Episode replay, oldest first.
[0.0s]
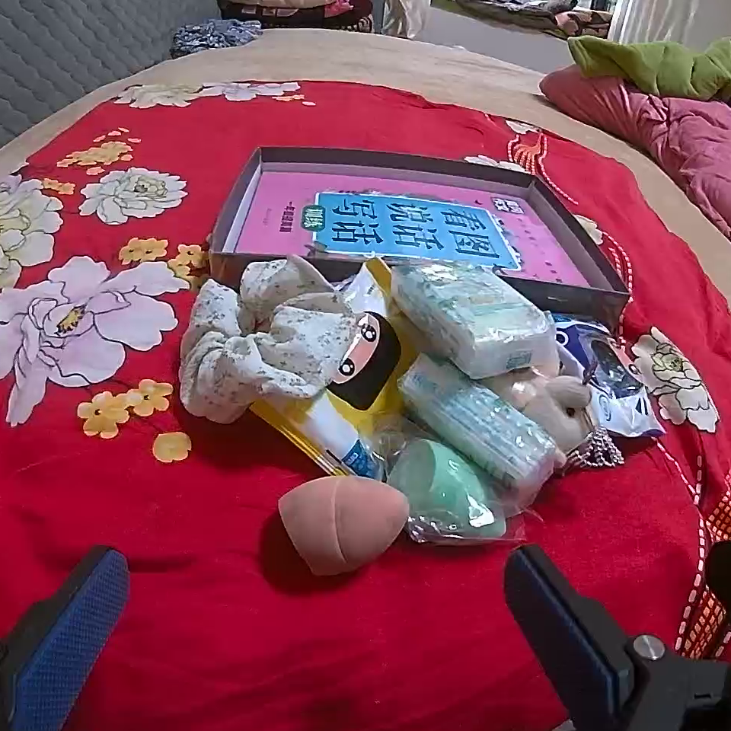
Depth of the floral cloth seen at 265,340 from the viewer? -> Around 0.201 meters.
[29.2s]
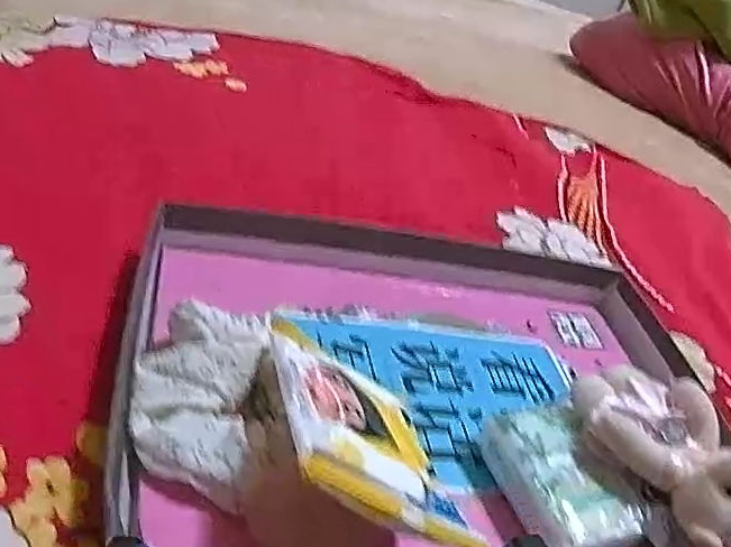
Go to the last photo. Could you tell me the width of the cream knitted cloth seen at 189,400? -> Around 0.045 meters.
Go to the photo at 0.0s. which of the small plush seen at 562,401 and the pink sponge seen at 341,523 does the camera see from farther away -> The small plush.
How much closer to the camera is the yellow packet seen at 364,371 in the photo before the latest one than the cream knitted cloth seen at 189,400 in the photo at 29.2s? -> 0.043 meters.
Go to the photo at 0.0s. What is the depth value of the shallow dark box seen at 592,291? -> Around 0.281 meters.
